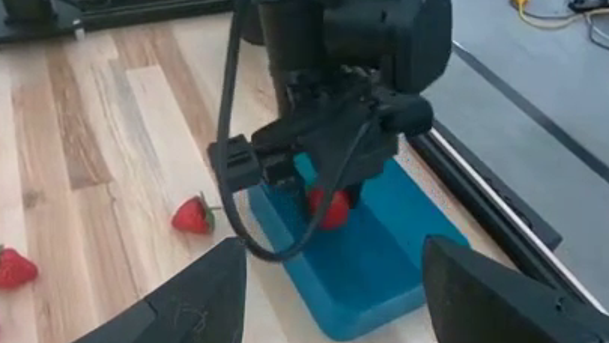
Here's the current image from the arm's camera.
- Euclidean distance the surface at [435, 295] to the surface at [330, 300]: 26.2 cm.
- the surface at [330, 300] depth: 35.2 cm.
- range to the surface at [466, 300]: 8.4 cm.
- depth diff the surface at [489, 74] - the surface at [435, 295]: 215.7 cm.
